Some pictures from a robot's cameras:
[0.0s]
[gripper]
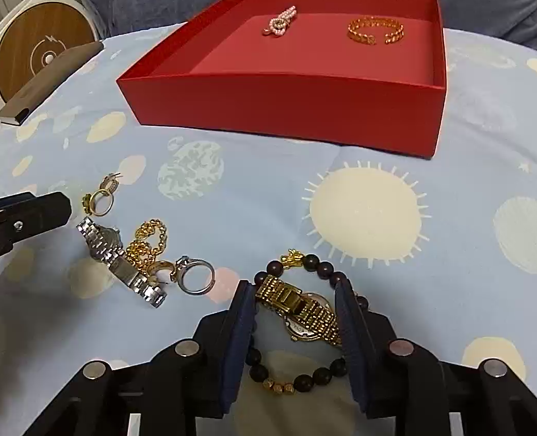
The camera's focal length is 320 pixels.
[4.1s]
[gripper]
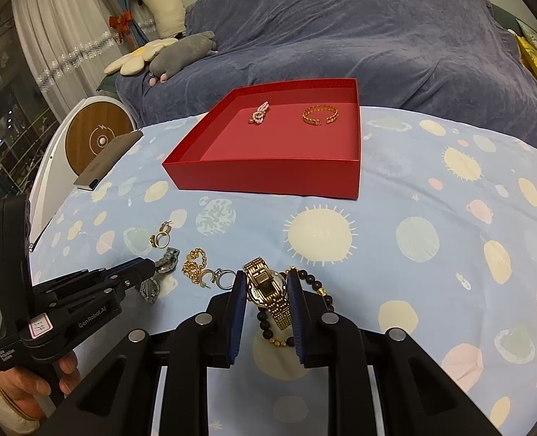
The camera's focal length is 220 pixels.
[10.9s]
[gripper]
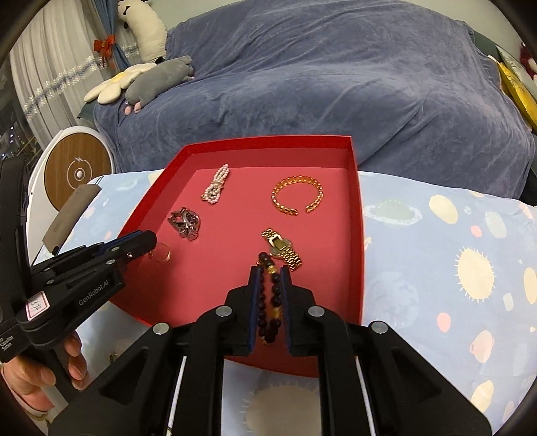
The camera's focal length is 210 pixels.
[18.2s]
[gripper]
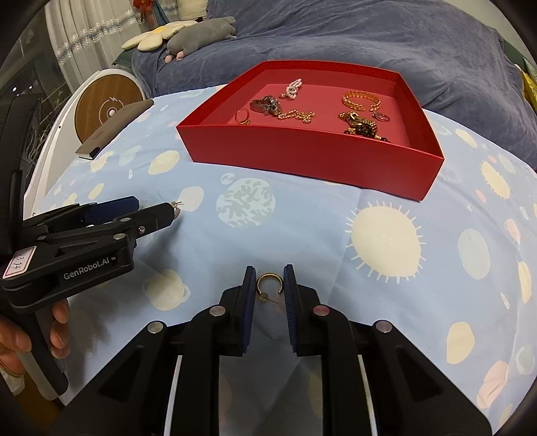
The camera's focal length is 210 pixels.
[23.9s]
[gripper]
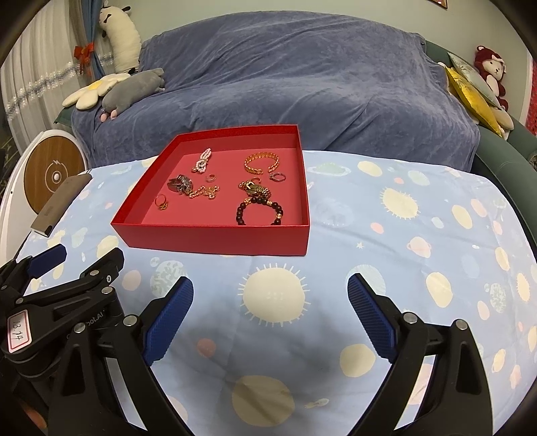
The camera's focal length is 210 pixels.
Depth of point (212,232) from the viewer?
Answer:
19.7 centimeters, roughly.
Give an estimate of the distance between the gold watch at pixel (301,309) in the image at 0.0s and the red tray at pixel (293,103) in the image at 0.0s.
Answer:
Approximately 11.6 centimeters.
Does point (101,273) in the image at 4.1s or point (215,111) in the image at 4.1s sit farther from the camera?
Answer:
Point (215,111) in the image at 4.1s is the more distant one.
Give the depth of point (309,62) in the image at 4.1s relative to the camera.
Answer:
Close to 64.5 centimeters.
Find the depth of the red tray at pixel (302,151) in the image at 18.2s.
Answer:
Its depth is about 15.5 centimeters.
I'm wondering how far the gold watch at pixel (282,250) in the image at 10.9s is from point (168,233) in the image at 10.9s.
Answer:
Close to 15.0 centimeters.
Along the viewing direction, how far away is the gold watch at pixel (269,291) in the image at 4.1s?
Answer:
Depth: 12.7 centimeters.
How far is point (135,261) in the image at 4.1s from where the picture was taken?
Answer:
Around 18.5 centimeters.
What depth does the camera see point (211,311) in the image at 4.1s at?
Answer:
Approximately 8.4 centimeters.
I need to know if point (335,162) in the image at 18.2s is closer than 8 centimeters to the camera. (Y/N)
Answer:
N
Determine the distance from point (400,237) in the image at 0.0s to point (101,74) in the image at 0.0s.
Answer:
They're about 43.4 centimeters apart.
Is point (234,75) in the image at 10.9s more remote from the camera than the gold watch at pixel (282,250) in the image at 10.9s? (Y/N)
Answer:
Y
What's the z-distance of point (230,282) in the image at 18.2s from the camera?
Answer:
The depth is 13.5 centimeters.
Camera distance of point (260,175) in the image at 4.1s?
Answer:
It's roughly 23.1 centimeters from the lens.
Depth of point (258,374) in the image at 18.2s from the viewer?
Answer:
Depth: 9.7 centimeters.
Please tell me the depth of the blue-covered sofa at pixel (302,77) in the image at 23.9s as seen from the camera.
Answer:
Estimated at 83.4 centimeters.
